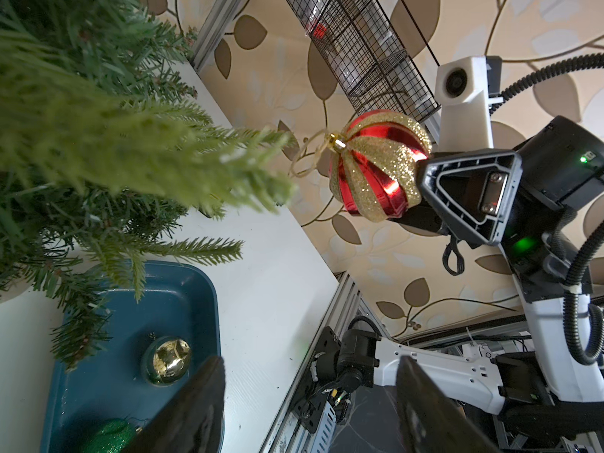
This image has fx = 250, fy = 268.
Against the red-and-gold ball @ [381, 144], is the shiny gold ball @ [167, 356] positioned right or left in this shot?
Answer:
left
With respect to the shiny gold ball @ [167, 356], where is the red-and-gold ball @ [381, 144] in depth from the camera: closer or farther?
Answer:
closer
For moving the shiny gold ball @ [167, 356] to the red-and-gold ball @ [381, 144], state the direction in the image: up or down.
Answer:
up
